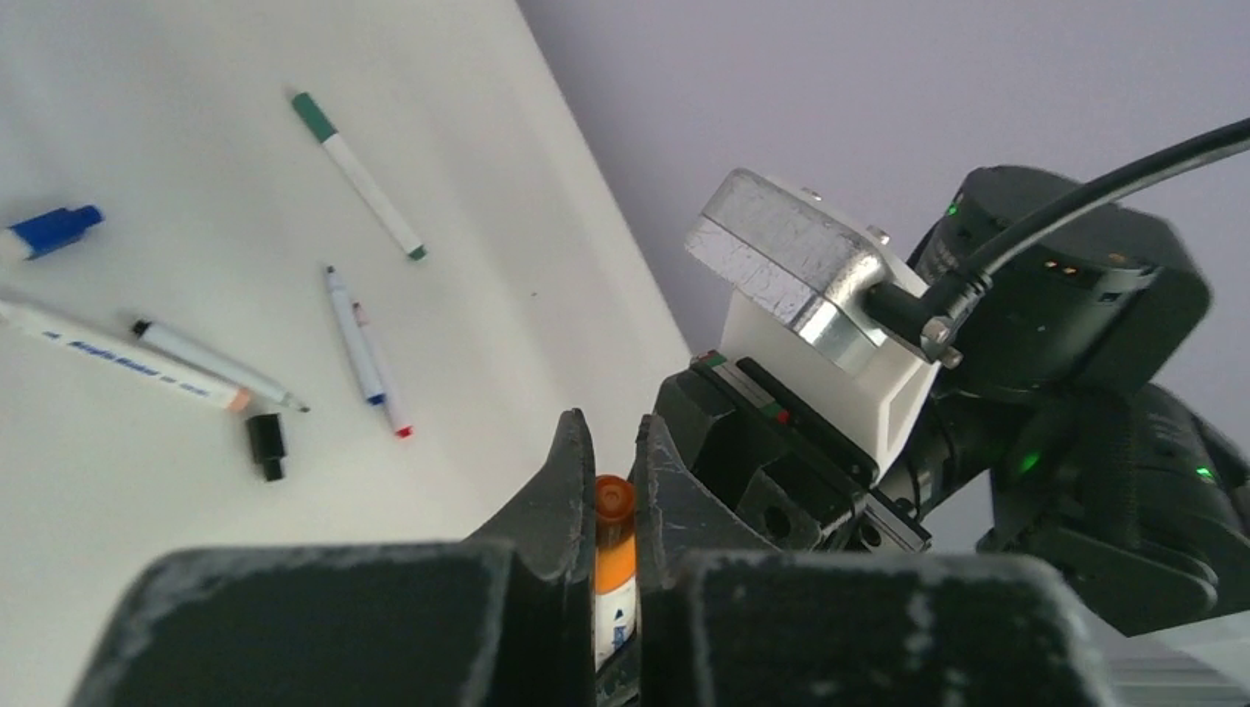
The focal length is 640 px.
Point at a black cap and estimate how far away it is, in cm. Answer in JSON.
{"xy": [263, 423], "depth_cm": 31.5}
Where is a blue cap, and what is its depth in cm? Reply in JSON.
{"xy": [53, 229], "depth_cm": 27.5}
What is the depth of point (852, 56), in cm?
54.8
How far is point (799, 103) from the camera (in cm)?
58.1
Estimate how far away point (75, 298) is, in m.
0.278
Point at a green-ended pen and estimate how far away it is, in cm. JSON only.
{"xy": [305, 106], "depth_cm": 39.0}
